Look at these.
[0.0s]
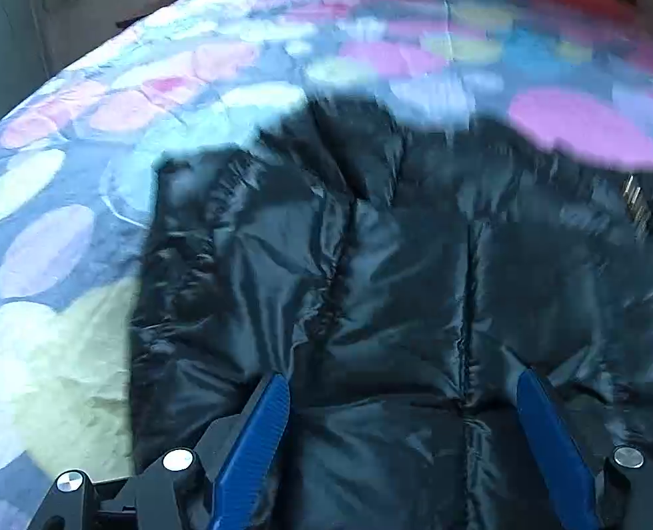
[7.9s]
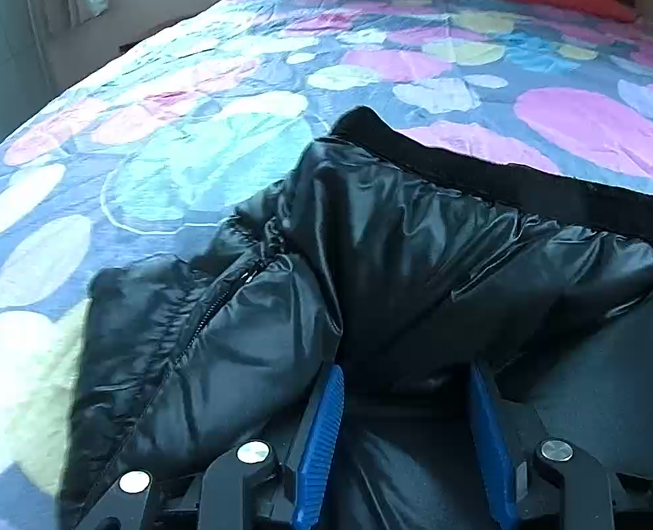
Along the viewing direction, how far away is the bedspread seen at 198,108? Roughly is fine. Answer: 35 centimeters
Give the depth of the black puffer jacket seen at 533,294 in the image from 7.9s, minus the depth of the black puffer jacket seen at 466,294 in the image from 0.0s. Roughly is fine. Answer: -3 centimeters
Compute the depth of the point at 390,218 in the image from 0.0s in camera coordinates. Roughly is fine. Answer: 17 centimeters
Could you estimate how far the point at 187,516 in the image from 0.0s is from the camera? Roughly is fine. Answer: 6 centimeters
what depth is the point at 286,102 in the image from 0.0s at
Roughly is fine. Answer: 33 centimeters
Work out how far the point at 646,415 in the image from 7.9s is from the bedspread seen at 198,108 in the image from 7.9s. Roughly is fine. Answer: 39 centimeters
